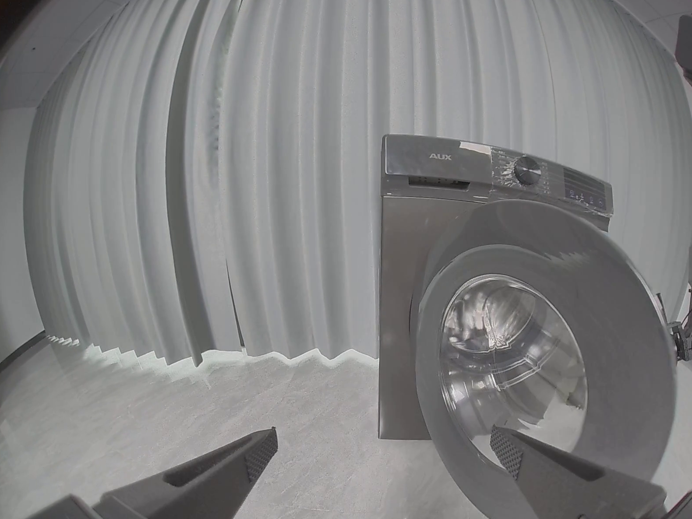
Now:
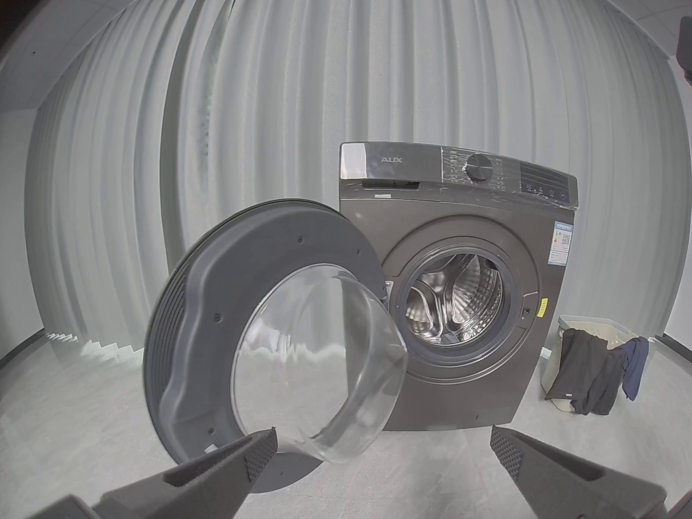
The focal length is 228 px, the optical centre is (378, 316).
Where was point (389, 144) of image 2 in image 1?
[437, 139]
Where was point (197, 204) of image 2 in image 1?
[206, 201]
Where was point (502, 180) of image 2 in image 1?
[547, 184]
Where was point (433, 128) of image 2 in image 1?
[458, 129]
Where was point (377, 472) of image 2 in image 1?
[409, 487]
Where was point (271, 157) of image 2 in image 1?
[287, 152]
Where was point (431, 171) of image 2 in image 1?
[480, 171]
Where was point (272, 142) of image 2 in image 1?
[288, 136]
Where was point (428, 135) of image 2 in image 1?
[452, 135]
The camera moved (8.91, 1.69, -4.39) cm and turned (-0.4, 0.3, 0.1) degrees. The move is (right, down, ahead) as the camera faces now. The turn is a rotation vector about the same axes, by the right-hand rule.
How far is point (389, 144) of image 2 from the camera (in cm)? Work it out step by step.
Same point in image 1: (437, 139)
Lens distortion: too large to triangulate
Depth ~ 40.5 cm
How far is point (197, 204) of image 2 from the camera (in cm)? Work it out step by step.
Same point in image 1: (206, 201)
Lens distortion: too large to triangulate
Depth ~ 81.3 cm
